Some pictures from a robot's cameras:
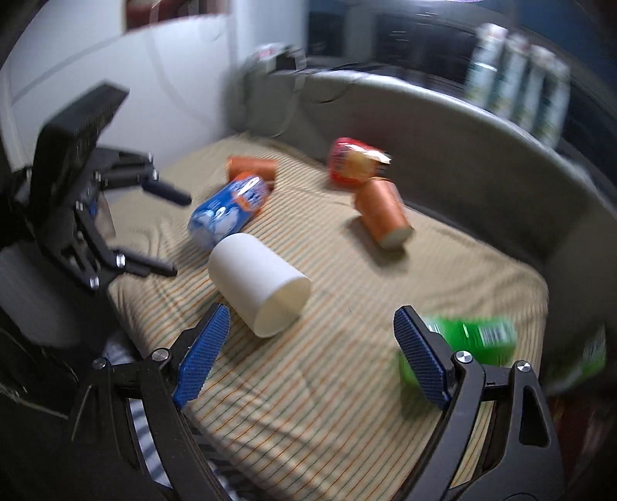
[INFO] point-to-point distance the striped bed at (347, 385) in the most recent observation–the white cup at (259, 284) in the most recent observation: 130 millimeters.
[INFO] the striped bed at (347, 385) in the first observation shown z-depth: 200 millimeters.
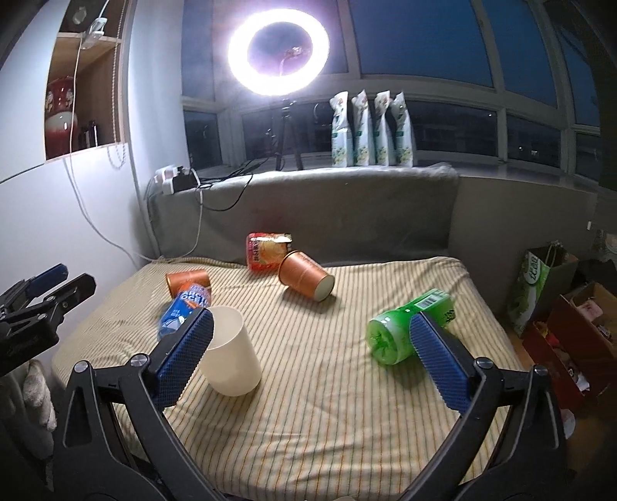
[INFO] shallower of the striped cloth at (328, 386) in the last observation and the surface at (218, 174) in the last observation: The striped cloth at (328, 386) in the last observation.
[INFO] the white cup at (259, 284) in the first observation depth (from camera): 200 millimeters.
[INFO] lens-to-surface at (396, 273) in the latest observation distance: 446 millimeters.
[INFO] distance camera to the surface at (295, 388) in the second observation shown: 246 millimeters.
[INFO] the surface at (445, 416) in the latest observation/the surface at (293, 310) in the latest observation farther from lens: The surface at (293, 310) in the latest observation.
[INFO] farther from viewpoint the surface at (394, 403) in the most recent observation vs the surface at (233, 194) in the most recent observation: The surface at (233, 194) in the most recent observation.
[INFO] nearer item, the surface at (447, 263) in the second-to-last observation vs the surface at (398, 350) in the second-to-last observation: The surface at (398, 350) in the second-to-last observation.
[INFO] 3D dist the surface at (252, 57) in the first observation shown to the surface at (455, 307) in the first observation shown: 798 millimeters.
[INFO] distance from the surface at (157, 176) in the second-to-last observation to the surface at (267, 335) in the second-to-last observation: 196 millimeters.
